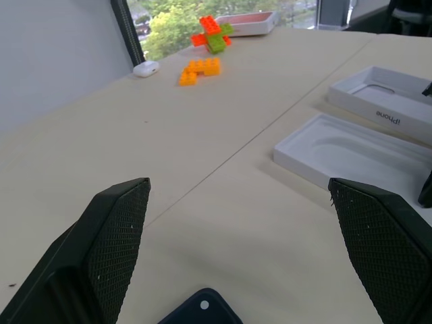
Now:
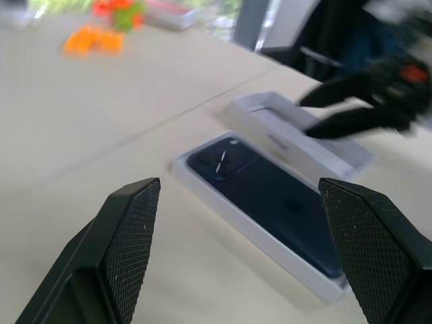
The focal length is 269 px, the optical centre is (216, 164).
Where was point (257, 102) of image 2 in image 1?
[358, 82]
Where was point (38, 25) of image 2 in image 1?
[158, 70]
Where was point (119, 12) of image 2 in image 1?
[213, 37]
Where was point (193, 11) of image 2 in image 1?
[275, 12]
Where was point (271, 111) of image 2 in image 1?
[375, 88]
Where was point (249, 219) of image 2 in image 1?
hidden
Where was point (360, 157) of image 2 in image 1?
out of view
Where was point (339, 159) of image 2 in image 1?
out of view
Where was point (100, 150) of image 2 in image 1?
[225, 155]
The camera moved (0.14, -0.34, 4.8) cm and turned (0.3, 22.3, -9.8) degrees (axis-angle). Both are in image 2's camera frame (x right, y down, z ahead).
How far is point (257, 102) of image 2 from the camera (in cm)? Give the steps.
In image 1: (358, 82)
Lens distortion: small
With the camera's turn undone = (358, 82) rotated by (-0.3, -22.3, 9.8) degrees = (252, 107)
Parallax in x = 252 − 257 = -5 px, too small to triangulate
Estimated depth ≈ 40.5 cm
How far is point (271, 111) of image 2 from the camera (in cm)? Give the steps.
In image 1: (375, 88)
Lens distortion: small
With the camera's turn undone = (375, 88) rotated by (-0.3, -22.3, 9.8) degrees = (264, 116)
Parallax in x = 264 − 271 = -7 px, too small to triangulate
Estimated depth ≈ 40.7 cm
